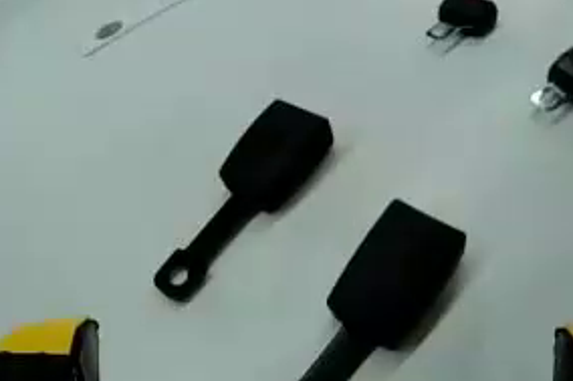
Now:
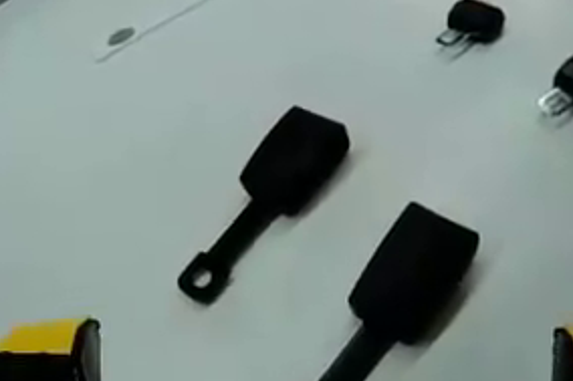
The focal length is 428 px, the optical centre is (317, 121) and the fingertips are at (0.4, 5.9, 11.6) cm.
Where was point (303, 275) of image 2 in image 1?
[283, 273]
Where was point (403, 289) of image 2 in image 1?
[385, 291]
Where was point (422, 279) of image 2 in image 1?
[406, 280]
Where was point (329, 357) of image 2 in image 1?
[307, 362]
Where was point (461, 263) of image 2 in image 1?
[447, 264]
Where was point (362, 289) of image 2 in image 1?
[341, 290]
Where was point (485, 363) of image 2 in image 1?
[473, 368]
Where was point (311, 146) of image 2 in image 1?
[294, 142]
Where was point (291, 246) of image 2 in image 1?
[271, 244]
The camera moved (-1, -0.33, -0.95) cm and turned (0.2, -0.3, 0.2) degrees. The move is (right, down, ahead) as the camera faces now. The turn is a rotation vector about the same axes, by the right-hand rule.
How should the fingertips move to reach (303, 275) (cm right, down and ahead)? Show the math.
Same point in image 1: (283, 273)
Lens distortion: too large to triangulate
Estimated depth ~ 24.8 cm
Right of the camera ~ -0.9 cm
Down from the camera ~ 9.4 cm
Offset = (right, down, depth) - fingertips = (-0.9, 9.4, 24.8) - (0.4, 5.9, 11.6) = (-1.3, 3.5, 13.2) cm
Is that point where the fingertips would close? no
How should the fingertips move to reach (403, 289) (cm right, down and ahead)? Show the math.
Same point in image 1: (385, 291)
Lens distortion: too large to triangulate
Estimated depth ~ 20.8 cm
Right of the camera ~ 4.5 cm
Down from the camera ~ 8.8 cm
Offset = (right, down, depth) - fingertips = (4.5, 8.8, 20.8) - (0.4, 5.9, 11.6) = (4.1, 2.9, 9.2) cm
Is that point where the fingertips would close? no
